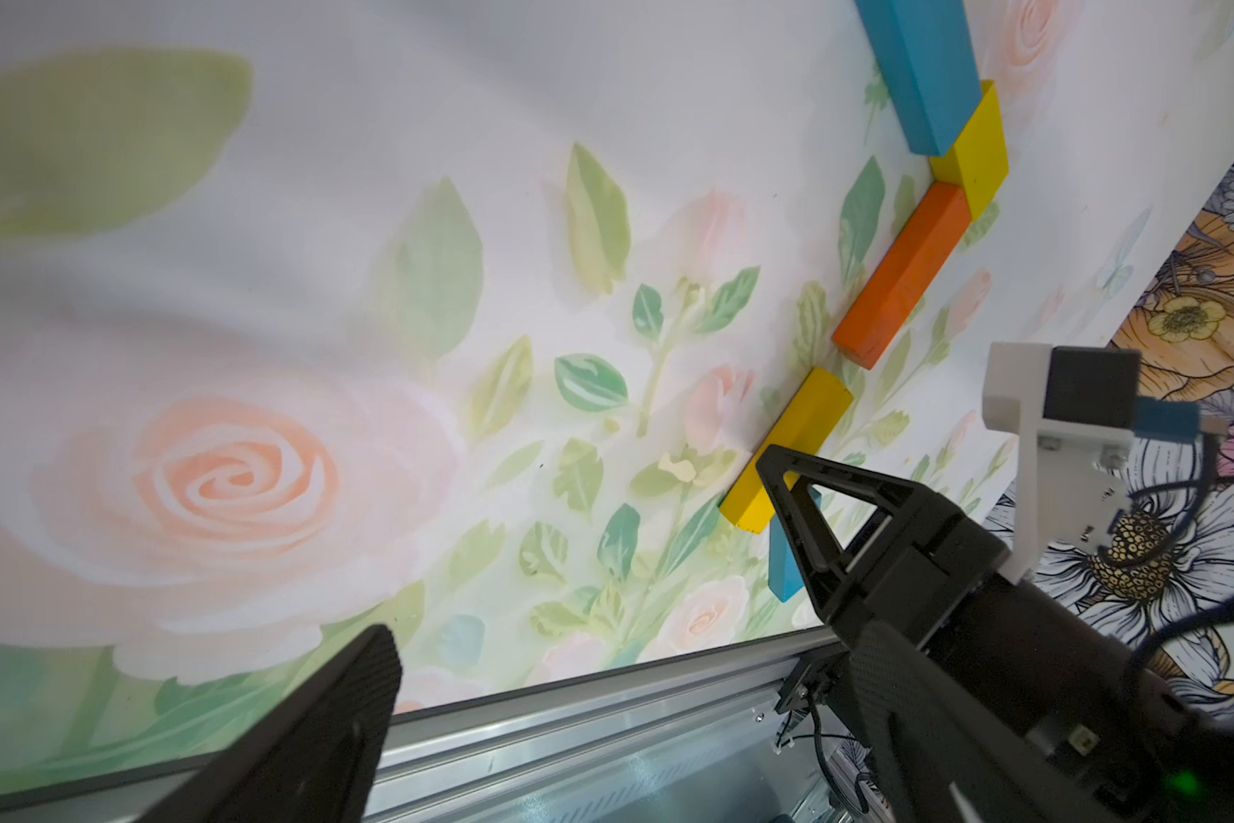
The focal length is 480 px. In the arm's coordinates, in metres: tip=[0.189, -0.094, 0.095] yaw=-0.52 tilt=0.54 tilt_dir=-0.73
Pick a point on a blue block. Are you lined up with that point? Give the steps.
Blue block: at (911, 6)
Going straight down, the gripper lands at: (501, 415)
Error right in the picture ≈ 0.159 m
Error up in the picture ≈ 0.106 m
Picture right, in the arm's axes = (cos(yaw), sin(yaw)) = (cos(-0.52), sin(-0.52)) = (0.868, -0.497)
Picture up, in the arm's axes = (-sin(yaw), cos(yaw)) = (0.497, 0.868)
Move = error right × picture right + error up × picture up = 0.159 × (0.868, -0.497) + 0.106 × (0.497, 0.868) = (0.191, 0.013) m
Goal = tip + move = (0.189, -0.094) + (0.191, 0.013) = (0.380, -0.081) m
Distance to move = √(0.191² + 0.013²) = 0.191 m
Lined up (within 0.02 m)? 0.191 ≥ 0.02, so no
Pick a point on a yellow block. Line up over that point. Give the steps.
Yellow block: at (816, 409)
Going straight down, the gripper lands at: (501, 415)
Error right in the picture ≈ 0.152 m
Error up in the picture ≈ -0.048 m
Picture right, in the arm's axes = (cos(yaw), sin(yaw)) = (cos(-0.52), sin(-0.52)) = (0.868, -0.497)
Picture up, in the arm's axes = (-sin(yaw), cos(yaw)) = (0.497, 0.868)
Move = error right × picture right + error up × picture up = 0.152 × (0.868, -0.497) + (-0.048) × (0.497, 0.868) = (0.108, -0.117) m
Goal = tip + move = (0.189, -0.094) + (0.108, -0.117) = (0.297, -0.211) m
Distance to move = √(0.108² + (-0.117)²) = 0.159 m
Lined up before the move (within 0.02 m)? 0.159 ≥ 0.02, so no
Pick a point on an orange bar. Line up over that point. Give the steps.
Orange bar: at (939, 222)
Going straight down, the gripper lands at: (501, 415)
Error right in the picture ≈ 0.219 m
Error up in the picture ≈ 0.028 m
Picture right, in the arm's axes = (cos(yaw), sin(yaw)) = (cos(-0.52), sin(-0.52)) = (0.868, -0.497)
Picture up, in the arm's axes = (-sin(yaw), cos(yaw)) = (0.497, 0.868)
Move = error right × picture right + error up × picture up = 0.219 × (0.868, -0.497) + 0.028 × (0.497, 0.868) = (0.204, -0.085) m
Goal = tip + move = (0.189, -0.094) + (0.204, -0.085) = (0.393, -0.179) m
Distance to move = √(0.204² + (-0.085)²) = 0.221 m
Lined up before the move (within 0.02 m)? 0.221 ≥ 0.02, so no
